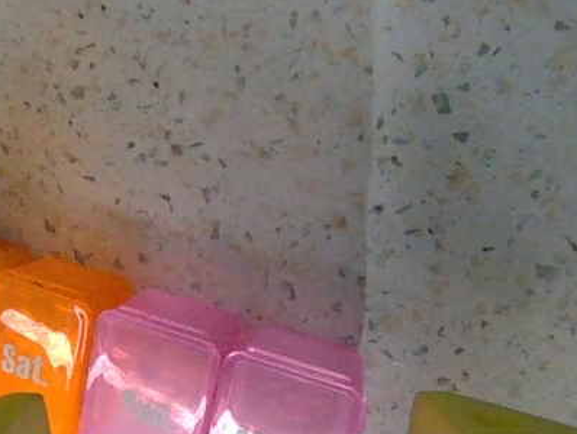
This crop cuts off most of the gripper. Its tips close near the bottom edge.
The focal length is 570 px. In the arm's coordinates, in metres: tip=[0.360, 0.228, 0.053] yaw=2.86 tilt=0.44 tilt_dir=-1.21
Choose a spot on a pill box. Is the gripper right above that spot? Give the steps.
Pill box: at (164, 343)
Spot straight below the gripper: (254, 376)
Error right in the image ≈ -0.019 m
Error up in the image ≈ 0.005 m
Image right, in the arm's axes = (cos(yaw), sin(yaw)) = (cos(2.86), sin(2.86)) = (-0.961, 0.278)
Image up, in the arm's axes = (-sin(yaw), cos(yaw)) = (-0.278, -0.961)
Move = error right × image right + error up × image up = -0.019 × (-0.961, 0.278) + 0.005 × (-0.278, -0.961) = (0.017, -0.010) m
Target = tip + move = (0.360, 0.228) + (0.017, -0.010) = (0.377, 0.218) m
Length of the move = √(0.017² + (-0.010)²) = 0.01972 m
Lined up (within 0.02 m)? 0.01972 < 0.02, so yes
